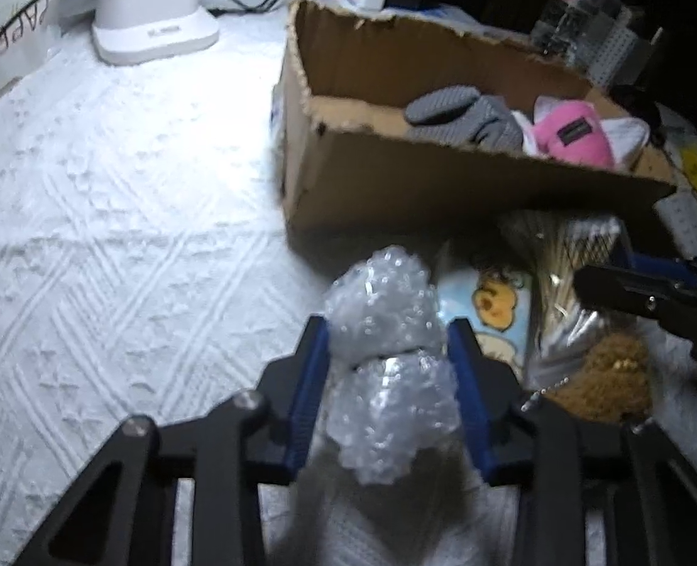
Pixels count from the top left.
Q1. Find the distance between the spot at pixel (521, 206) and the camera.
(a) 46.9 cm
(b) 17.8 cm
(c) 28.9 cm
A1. b

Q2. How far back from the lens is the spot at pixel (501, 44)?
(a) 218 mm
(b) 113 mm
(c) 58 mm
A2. a

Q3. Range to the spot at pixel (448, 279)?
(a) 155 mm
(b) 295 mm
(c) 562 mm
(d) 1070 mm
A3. a

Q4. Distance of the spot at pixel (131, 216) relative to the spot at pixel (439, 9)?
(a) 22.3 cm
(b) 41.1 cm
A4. b

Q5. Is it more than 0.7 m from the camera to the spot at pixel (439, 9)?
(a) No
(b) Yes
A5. a

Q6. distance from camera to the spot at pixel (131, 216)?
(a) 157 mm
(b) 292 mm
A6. a

